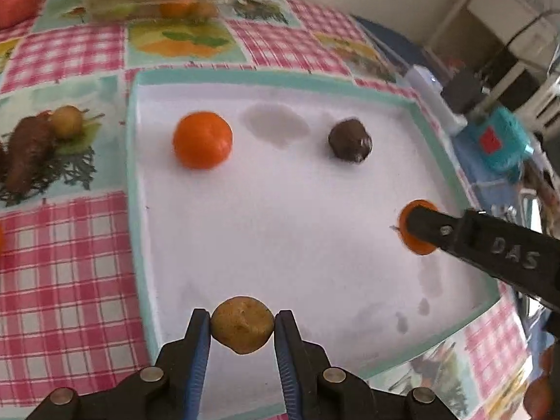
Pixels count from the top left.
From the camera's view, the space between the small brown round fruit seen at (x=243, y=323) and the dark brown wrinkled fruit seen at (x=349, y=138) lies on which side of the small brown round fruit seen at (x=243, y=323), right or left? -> Right.
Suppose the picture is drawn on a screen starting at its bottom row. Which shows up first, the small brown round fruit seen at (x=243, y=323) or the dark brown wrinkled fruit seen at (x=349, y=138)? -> The small brown round fruit.
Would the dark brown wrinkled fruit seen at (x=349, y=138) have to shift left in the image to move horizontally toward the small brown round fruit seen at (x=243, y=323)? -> Yes.
